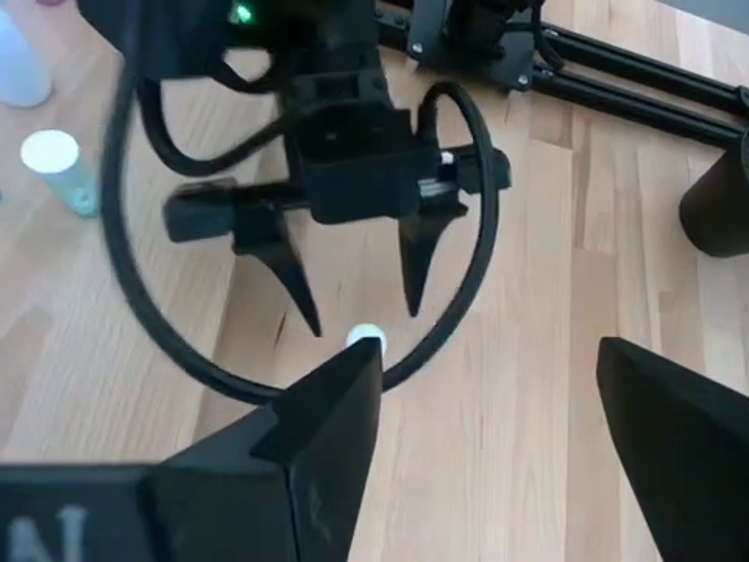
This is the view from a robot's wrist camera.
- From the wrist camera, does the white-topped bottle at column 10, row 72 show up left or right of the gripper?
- left
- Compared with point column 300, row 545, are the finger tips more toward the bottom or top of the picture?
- top
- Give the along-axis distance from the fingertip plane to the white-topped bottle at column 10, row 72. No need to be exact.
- 0.23 m
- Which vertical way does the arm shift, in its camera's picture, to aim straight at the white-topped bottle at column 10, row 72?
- up
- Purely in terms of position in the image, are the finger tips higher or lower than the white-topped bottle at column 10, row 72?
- lower
